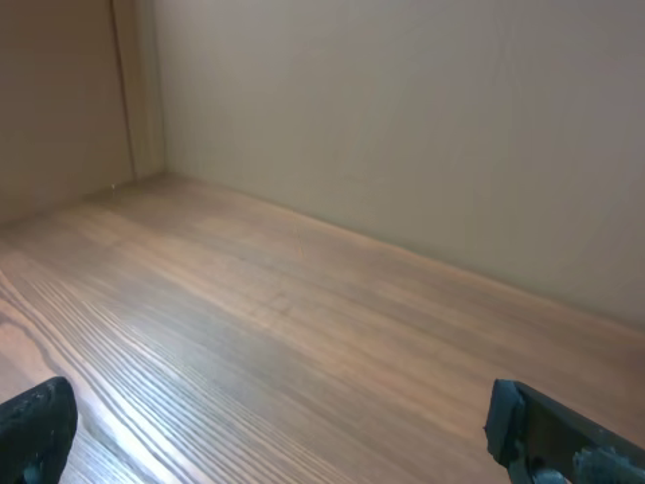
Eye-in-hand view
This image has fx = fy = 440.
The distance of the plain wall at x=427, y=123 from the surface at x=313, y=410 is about 0.546 metres.
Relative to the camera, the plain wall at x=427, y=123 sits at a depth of 0.816 metres.
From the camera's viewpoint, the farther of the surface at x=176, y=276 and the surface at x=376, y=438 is the surface at x=176, y=276.
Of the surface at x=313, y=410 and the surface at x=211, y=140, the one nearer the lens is the surface at x=313, y=410.
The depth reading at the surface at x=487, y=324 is 0.735 metres.
